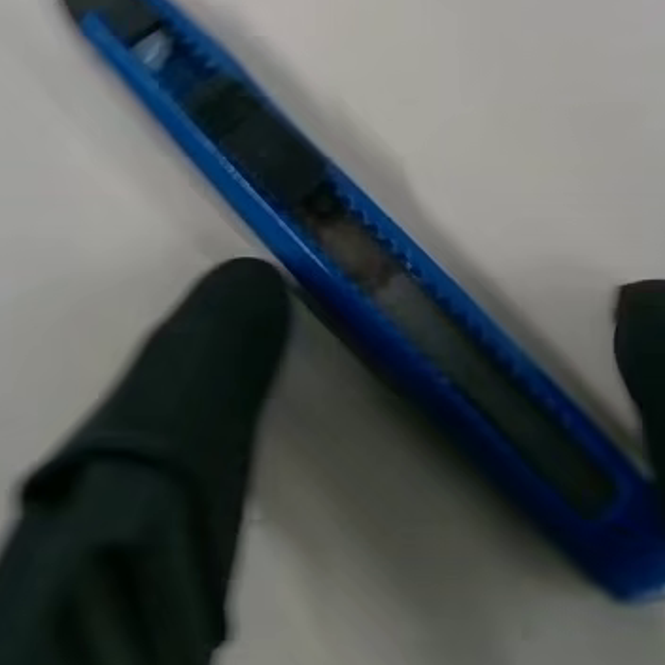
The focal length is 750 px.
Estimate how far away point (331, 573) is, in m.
0.09
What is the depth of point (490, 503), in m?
0.10
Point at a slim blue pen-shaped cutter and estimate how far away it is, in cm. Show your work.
Pixel: (390, 299)
Edges: (334, 323), (413, 244)
Apparent size = sqrt((413 - 334)**2 + (323 - 244)**2) = 112 px
Real size ~ 1.5 cm
Distance = focal length * real size / apparent size = 750 * 1.5 / 112 = 10.0 cm
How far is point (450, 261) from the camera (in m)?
0.11
